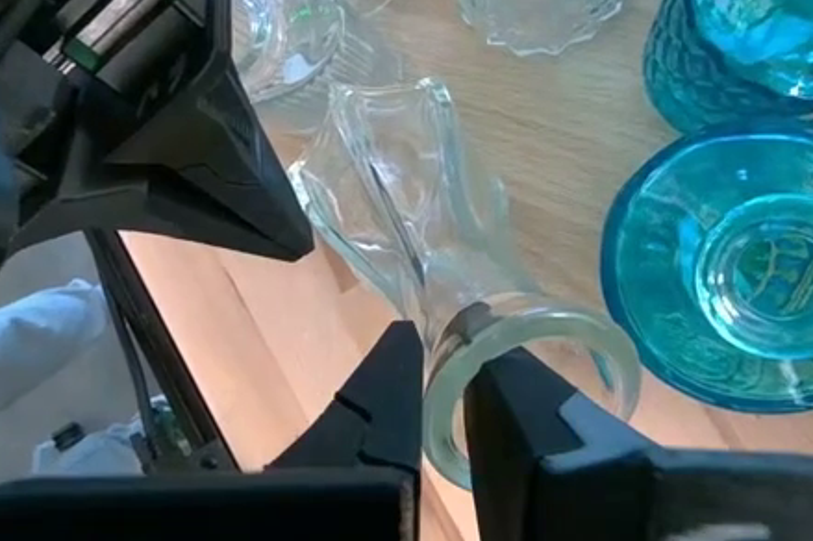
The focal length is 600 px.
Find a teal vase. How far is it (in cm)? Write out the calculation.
Location: (769, 264)
Edges: (769, 126), (769, 412)
Size in the image = 412 - 126 = 286 px
Actual size ≈ 6.4 cm
Distance = focal length × actual size / size in the image = 600 × 6.4 / 286 = 13.4 cm
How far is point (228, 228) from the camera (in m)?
0.156
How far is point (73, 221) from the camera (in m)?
0.131
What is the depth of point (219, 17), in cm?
11.4
